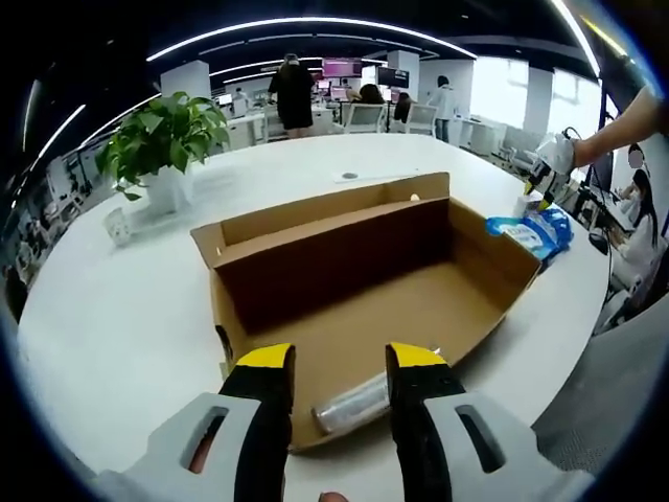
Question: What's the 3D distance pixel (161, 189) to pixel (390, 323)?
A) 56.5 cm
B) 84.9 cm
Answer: A) 56.5 cm

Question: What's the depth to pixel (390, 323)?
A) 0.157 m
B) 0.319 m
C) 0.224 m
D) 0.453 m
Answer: C) 0.224 m

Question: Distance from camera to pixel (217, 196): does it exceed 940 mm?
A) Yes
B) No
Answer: B) No

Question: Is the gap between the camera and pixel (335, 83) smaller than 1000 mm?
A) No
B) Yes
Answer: A) No

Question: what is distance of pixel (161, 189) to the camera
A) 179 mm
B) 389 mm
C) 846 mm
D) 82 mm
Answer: B) 389 mm

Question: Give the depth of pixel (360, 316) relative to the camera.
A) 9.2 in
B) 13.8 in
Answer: A) 9.2 in

